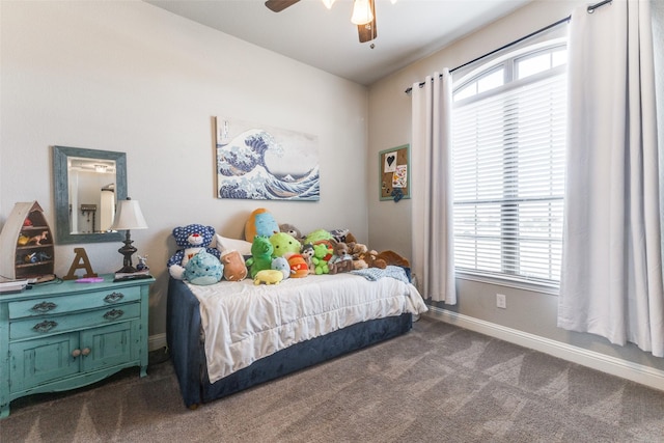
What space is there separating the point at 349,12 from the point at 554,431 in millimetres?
3041

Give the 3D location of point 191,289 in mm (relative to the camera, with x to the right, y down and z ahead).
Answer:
(-896, 436, 1801)

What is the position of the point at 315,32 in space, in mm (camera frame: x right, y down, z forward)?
(-147, -1726, 2582)

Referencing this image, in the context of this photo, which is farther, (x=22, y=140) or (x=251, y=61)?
(x=251, y=61)

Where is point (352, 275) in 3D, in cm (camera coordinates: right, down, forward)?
(17, 44, 232)

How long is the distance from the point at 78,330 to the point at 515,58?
3.73 m

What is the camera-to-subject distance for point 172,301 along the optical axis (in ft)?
6.69

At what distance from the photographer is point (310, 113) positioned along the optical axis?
3.21 metres

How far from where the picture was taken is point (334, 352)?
81.9 inches

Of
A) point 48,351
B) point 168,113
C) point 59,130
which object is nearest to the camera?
point 48,351

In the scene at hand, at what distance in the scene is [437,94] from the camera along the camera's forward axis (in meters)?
2.72

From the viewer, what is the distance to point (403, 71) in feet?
10.6

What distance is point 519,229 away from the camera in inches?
92.8

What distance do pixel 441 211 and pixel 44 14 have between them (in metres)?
3.36

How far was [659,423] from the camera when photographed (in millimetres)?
1431

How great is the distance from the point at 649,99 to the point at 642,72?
173 millimetres

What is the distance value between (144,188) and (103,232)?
17.0 inches

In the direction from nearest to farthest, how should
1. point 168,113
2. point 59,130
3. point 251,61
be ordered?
1. point 59,130
2. point 168,113
3. point 251,61

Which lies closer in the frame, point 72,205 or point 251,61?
point 72,205

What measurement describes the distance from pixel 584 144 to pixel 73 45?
360 centimetres

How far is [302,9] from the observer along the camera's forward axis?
2.27 metres

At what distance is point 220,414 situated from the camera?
4.98ft

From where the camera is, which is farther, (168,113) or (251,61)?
(251,61)
